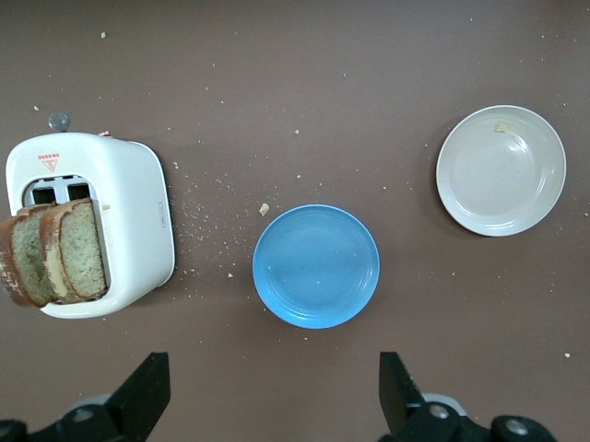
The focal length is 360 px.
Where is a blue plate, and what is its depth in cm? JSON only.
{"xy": [316, 255], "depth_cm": 57.2}
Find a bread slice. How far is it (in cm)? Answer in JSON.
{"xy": [70, 248], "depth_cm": 37.6}
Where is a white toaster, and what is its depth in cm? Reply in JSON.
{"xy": [60, 168], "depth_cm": 40.5}
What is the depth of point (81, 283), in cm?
38.8
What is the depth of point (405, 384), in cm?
11.9
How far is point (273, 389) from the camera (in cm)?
60.4
